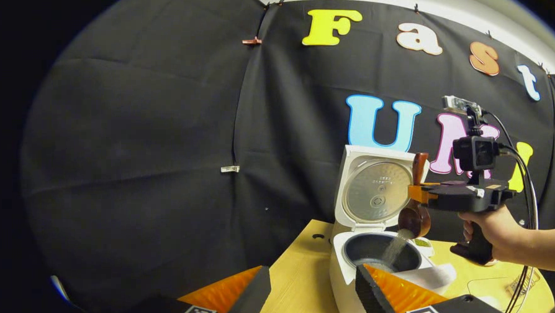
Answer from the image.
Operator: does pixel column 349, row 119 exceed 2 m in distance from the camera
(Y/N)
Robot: N
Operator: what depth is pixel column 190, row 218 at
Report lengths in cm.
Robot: 72.7 cm
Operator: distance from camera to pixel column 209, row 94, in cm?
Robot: 75.4 cm
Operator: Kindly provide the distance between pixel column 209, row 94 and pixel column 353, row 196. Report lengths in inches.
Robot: 27.1 in
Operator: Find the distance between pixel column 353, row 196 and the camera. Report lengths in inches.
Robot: 18.6 in
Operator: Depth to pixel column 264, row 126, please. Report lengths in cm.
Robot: 92.3 cm
